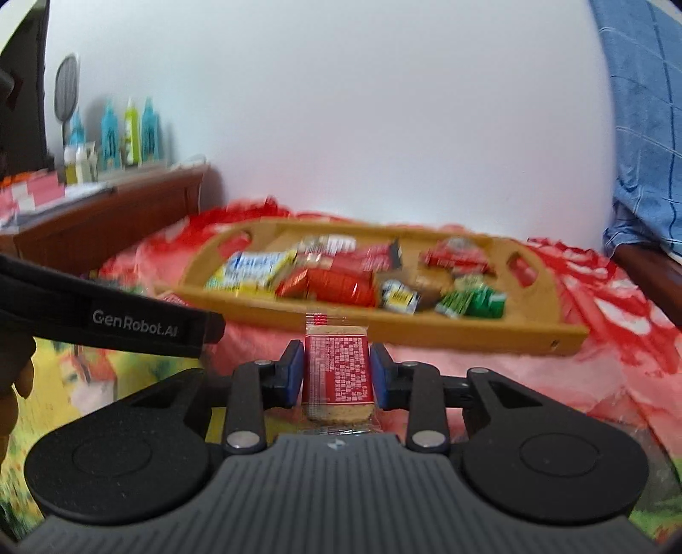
Input: the depth at the surface at (406, 134)?
a) 43 inches
b) 23 inches
c) 13 inches
d) 80 inches
Output: b)
Input: the depth at the surface at (219, 182)?
a) 30 inches
b) 44 inches
c) 94 inches
d) 64 inches
Output: a)
Input: the depth at the surface at (238, 336)?
a) 10 inches
b) 15 inches
c) 22 inches
d) 33 inches
Output: a)
Input: the depth at the surface at (484, 164)?
a) 33 inches
b) 22 inches
Output: b)
Input: the depth at the surface at (443, 130)?
a) 62 inches
b) 22 inches
c) 37 inches
Output: b)
